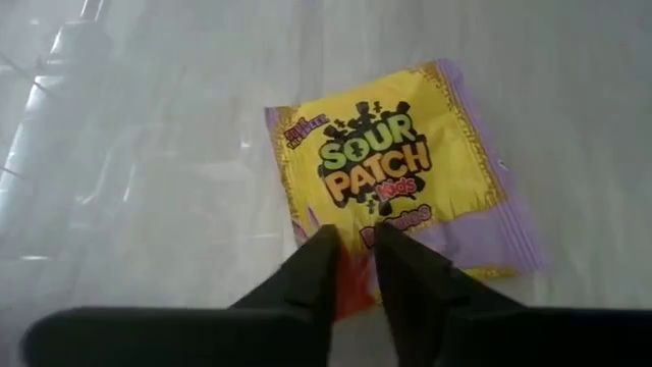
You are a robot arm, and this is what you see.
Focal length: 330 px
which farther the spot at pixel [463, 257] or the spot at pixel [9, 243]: The spot at pixel [9, 243]
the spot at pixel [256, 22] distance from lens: 5.8 inches
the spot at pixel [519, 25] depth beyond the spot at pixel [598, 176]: 0.9 inches
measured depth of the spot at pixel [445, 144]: 4.5 inches
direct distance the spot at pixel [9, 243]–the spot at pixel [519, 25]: 8.5 inches
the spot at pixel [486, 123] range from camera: 4.7 inches
